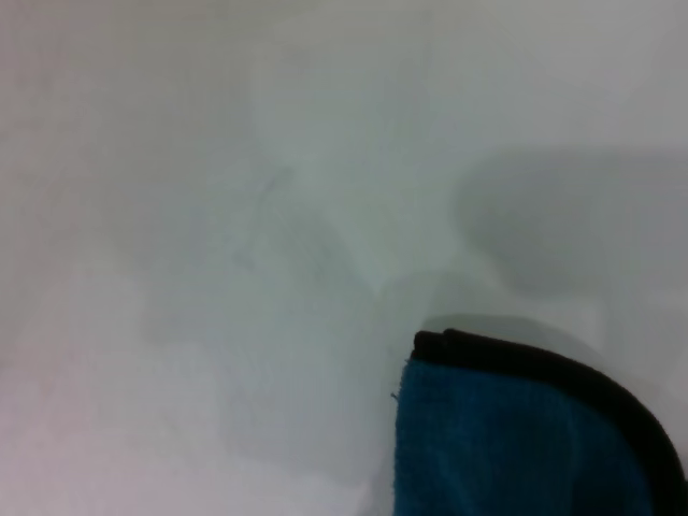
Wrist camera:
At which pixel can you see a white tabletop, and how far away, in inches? [215, 215], 8.8 inches
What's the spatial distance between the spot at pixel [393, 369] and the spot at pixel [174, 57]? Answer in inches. 5.3 inches
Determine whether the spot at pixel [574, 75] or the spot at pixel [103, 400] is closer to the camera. the spot at pixel [103, 400]
